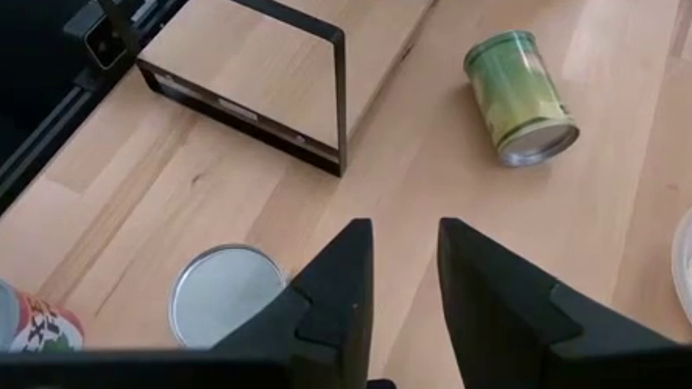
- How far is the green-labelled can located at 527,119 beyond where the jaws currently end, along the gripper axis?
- 0.284 metres
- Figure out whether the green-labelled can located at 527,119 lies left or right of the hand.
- Right
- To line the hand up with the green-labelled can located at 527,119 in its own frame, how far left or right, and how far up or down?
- Right 0.119 metres, then down 0.053 metres
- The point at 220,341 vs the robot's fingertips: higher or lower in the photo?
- Lower
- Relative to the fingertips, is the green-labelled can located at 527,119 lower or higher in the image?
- Higher
